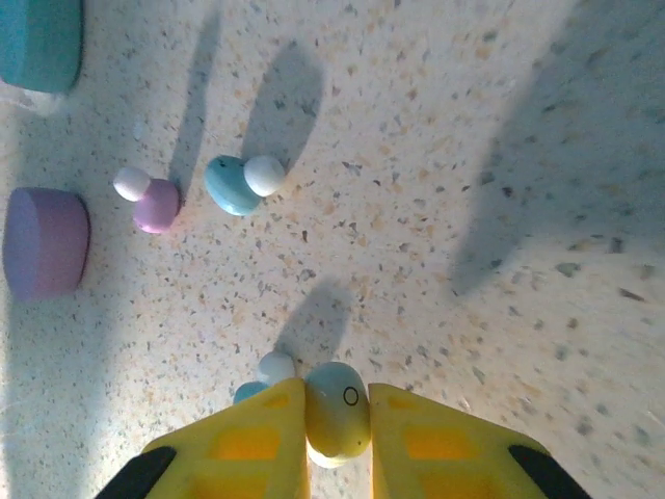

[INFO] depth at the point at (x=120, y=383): 200 mm
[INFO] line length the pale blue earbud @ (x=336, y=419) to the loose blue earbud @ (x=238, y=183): 74 mm
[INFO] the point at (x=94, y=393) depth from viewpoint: 217 mm
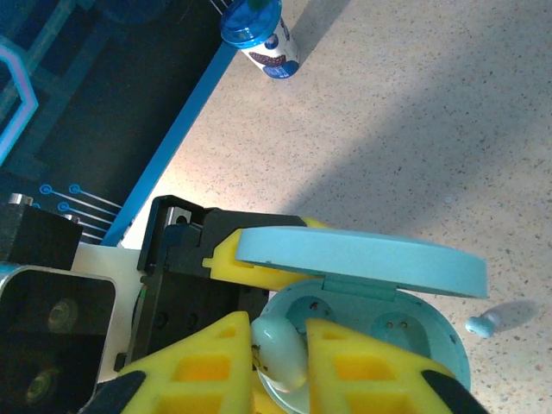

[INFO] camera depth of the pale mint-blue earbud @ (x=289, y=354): 80 mm
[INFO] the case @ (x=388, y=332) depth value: 93 mm
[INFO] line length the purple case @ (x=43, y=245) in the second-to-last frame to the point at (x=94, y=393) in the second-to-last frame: 85 mm
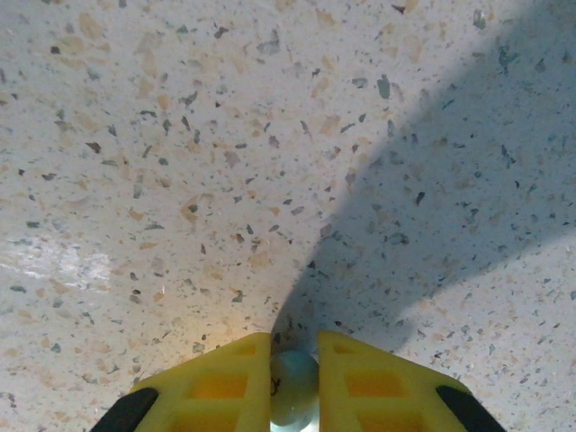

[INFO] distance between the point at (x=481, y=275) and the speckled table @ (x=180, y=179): 88 mm
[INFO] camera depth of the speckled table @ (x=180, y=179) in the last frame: 77 mm
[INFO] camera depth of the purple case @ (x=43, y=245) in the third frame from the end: 185 mm
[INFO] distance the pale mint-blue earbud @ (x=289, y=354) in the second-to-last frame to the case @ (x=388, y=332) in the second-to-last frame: 31 mm
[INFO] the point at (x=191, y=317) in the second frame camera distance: 139 mm
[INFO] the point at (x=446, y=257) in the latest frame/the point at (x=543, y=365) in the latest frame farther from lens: the point at (x=543, y=365) in the latest frame
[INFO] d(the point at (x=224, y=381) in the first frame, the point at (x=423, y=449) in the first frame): 100 mm
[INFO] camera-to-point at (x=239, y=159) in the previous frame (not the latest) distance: 526 mm
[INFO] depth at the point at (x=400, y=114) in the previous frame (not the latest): 409 mm
